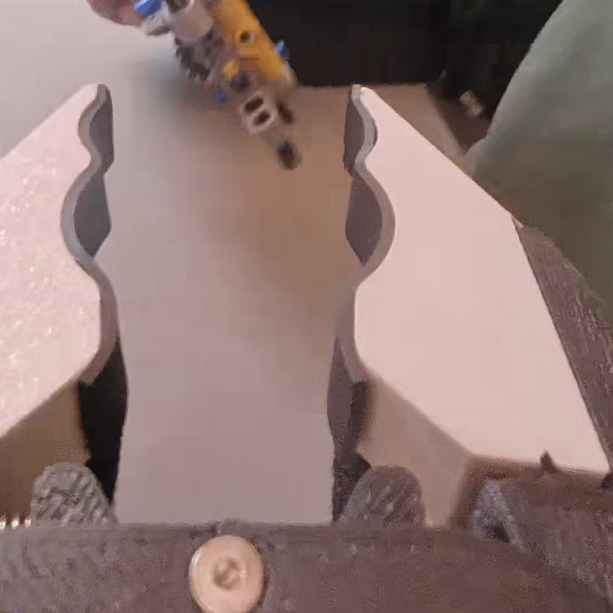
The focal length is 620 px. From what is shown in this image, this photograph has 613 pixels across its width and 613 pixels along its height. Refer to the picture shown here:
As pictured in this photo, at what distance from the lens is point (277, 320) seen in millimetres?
235

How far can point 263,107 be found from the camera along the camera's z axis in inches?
5.80

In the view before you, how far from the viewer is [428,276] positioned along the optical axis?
0.088 m

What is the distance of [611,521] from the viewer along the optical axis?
0.068m

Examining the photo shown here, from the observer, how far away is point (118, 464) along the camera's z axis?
0.597 feet

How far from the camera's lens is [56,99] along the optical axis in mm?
264

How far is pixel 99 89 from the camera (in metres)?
0.117

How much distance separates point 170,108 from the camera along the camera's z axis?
29.1cm
